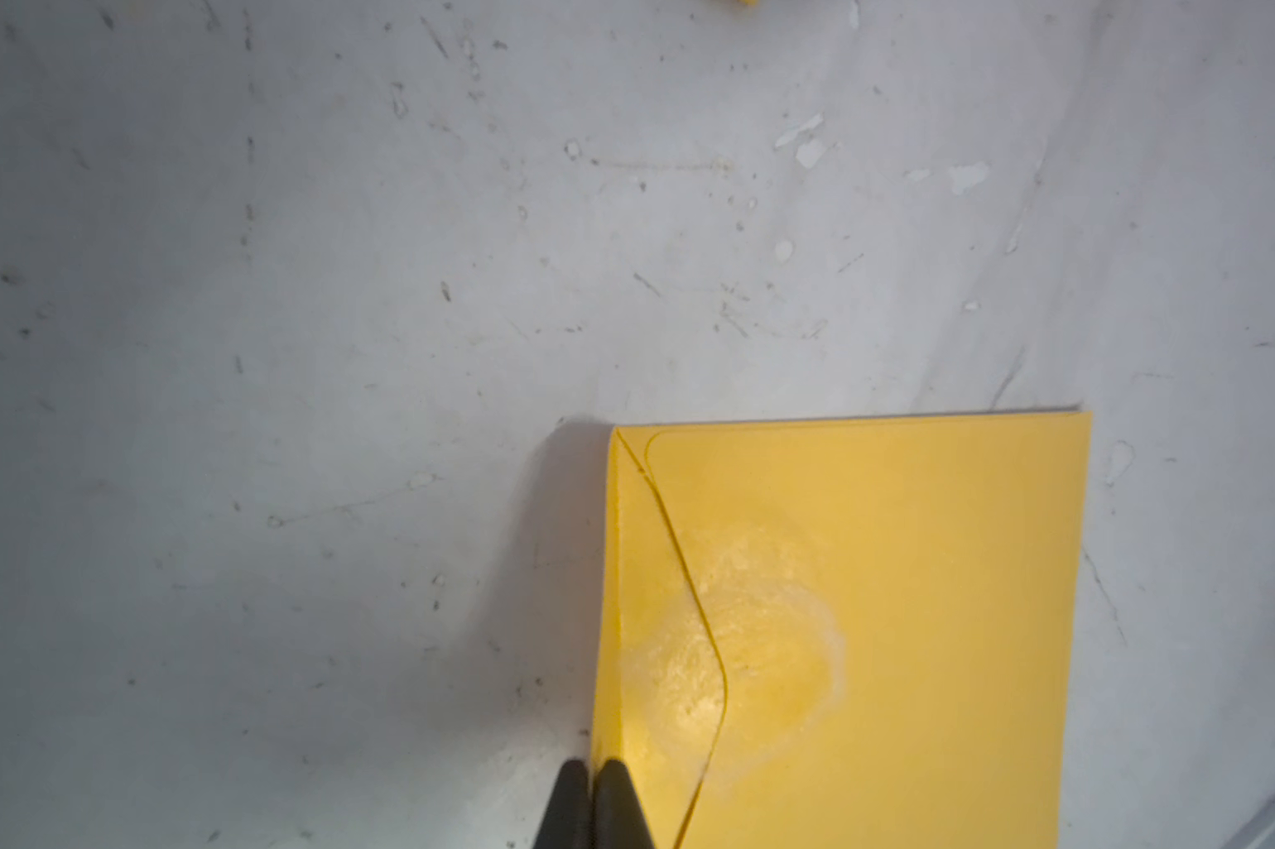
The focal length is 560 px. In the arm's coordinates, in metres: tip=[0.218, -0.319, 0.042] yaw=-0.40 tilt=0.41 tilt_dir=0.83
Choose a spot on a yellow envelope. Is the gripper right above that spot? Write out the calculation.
Yellow envelope: pixel (841, 577)
Spot straight below the gripper: (583, 719)
Gap right in the image ≈ 0.057 m
Gap up in the image ≈ 0.027 m
Image right, in the arm's axes = (cos(yaw), sin(yaw)) = (cos(-0.40), sin(-0.40)) = (0.921, -0.389)
Image up, in the arm's axes = (-sin(yaw), cos(yaw)) = (0.389, 0.921)
Move = gap right · image right + gap up · image up = 0.057 · (0.921, -0.389) + 0.027 · (0.389, 0.921) = (0.063, 0.003) m
Goal = tip + move = (0.218, -0.319) + (0.063, 0.003) = (0.281, -0.316) m
Length of the move = √(0.063² + 0.003²) = 0.063 m
Lined up (within 0.02 m)? 0.063 ≥ 0.02, so no
